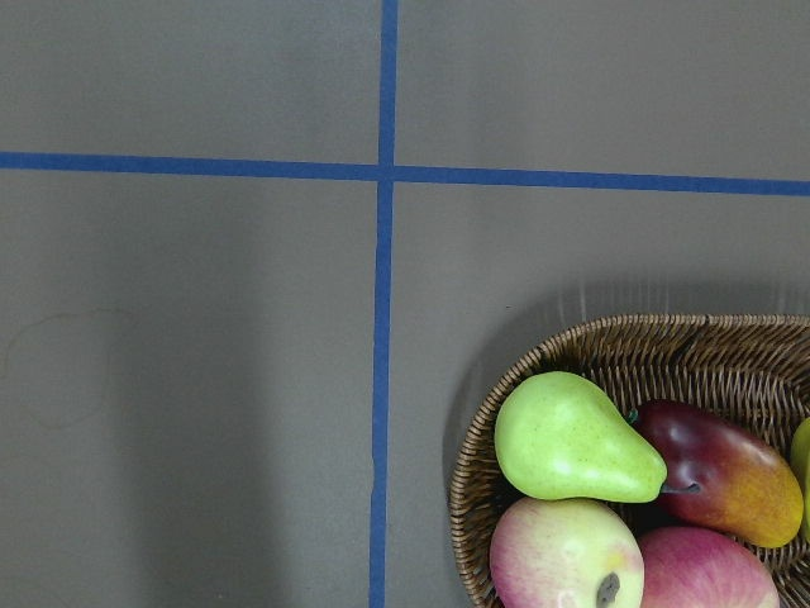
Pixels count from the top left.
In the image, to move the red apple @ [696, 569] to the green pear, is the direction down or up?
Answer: Up
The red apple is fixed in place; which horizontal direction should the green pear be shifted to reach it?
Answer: Right
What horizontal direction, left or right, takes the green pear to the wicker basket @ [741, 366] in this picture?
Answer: Right
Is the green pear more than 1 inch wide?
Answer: Yes
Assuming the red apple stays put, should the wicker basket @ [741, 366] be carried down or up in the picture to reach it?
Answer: Down
